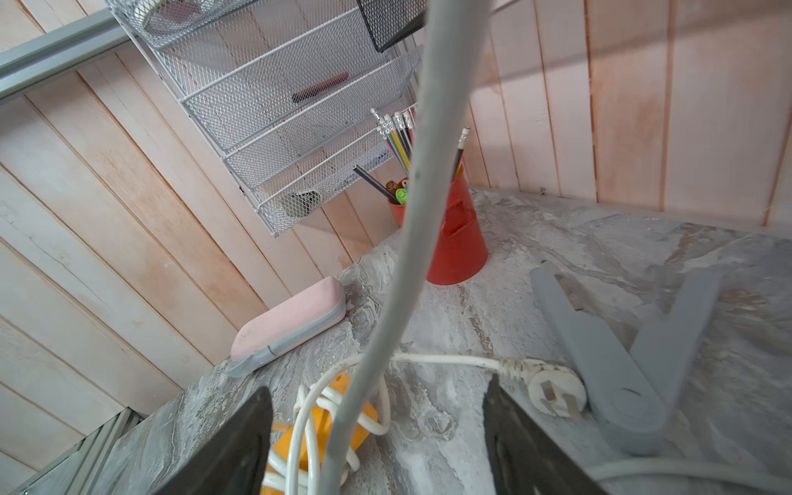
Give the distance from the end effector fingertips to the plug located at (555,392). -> Roughly 16 cm.
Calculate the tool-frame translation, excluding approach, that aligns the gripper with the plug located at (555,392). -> 12 cm right / 8 cm down.
